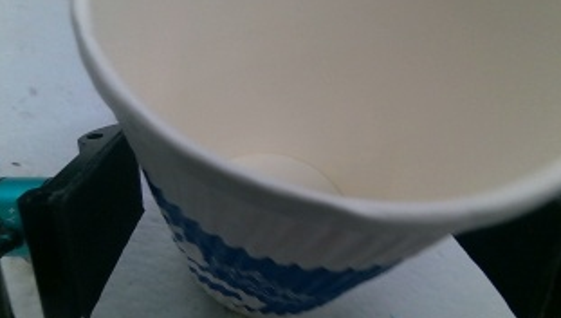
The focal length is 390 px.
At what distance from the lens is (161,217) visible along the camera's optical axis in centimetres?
13.0

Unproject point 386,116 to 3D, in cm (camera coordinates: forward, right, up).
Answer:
(9.4, 2.5, 1.0)

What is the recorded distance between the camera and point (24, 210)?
63 millimetres

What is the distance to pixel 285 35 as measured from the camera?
3.61 inches

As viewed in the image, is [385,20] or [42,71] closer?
[385,20]

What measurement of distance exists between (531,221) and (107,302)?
0.108 m

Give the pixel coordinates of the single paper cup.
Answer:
[340, 105]

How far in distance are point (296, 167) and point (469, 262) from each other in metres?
0.068

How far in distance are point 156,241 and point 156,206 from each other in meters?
0.012

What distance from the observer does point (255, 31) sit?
9.0cm

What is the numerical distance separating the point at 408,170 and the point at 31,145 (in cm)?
13.0

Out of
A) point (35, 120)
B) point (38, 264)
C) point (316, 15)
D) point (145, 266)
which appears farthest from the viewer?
point (35, 120)

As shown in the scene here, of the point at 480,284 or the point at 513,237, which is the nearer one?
the point at 513,237

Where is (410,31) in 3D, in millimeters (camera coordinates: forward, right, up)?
(82, 27, 26)

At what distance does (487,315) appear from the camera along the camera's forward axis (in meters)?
0.129

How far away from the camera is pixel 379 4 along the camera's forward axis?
84 mm

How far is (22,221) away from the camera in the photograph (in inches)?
2.52

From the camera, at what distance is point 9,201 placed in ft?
0.229
